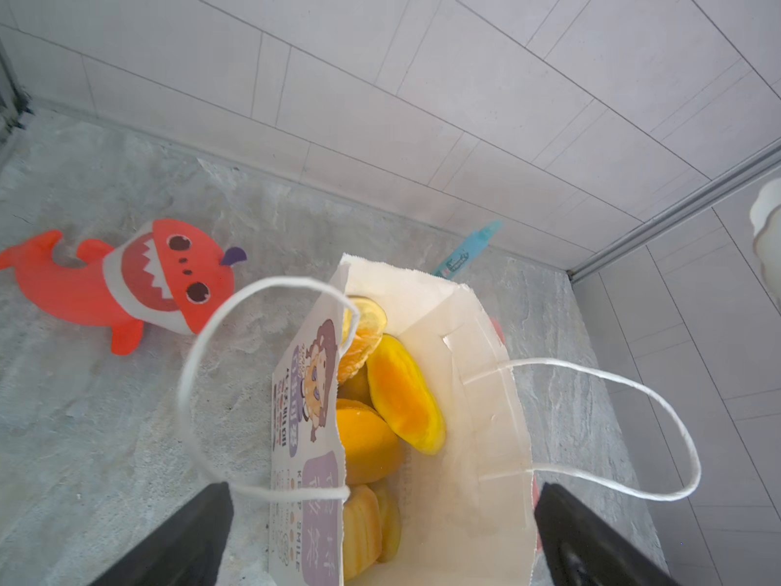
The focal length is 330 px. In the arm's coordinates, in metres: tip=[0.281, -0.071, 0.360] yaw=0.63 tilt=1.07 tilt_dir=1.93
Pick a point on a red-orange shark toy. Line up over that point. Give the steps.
Red-orange shark toy: pixel (134, 283)
Where the gripper would land: (244, 508)
Error right in the picture ~ -0.154 m
Error up in the picture ~ 0.186 m
Picture right, in the arm's axes = (cos(yaw), sin(yaw)) = (cos(0.63), sin(0.63)) = (0.808, 0.589)
Picture up, in the arm's axes = (-sin(yaw), cos(yaw)) = (-0.589, 0.808)
Move = error right * picture right + error up * picture up = -0.154 * (0.808, 0.589) + 0.186 * (-0.589, 0.808) = (-0.234, 0.060) m
Target = tip + move = (0.281, -0.071) + (-0.234, 0.060) = (0.047, -0.011) m
Length of the move = sqrt((-0.234)**2 + 0.060**2) = 0.242 m
Lined up before moving (within 0.02 m)? 0.242 >= 0.02, so no
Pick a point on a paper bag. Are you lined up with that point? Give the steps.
Paper bag: pixel (469, 406)
Where the gripper would land: (244, 508)
Error right in the picture ~ 0.146 m
Error up in the picture ~ 0.070 m
Picture right, in the arm's axes = (cos(yaw), sin(yaw)) = (cos(0.63), sin(0.63)) = (0.808, 0.589)
Picture up, in the arm's axes = (-sin(yaw), cos(yaw)) = (-0.589, 0.808)
Move = error right * picture right + error up * picture up = 0.146 * (0.808, 0.589) + 0.070 * (-0.589, 0.808) = (0.077, 0.143) m
Target = tip + move = (0.281, -0.071) + (0.077, 0.143) = (0.358, 0.072) m
Length of the move = sqrt(0.077**2 + 0.143**2) = 0.162 m
Lined up (within 0.02 m)? 0.162 >= 0.02, so no
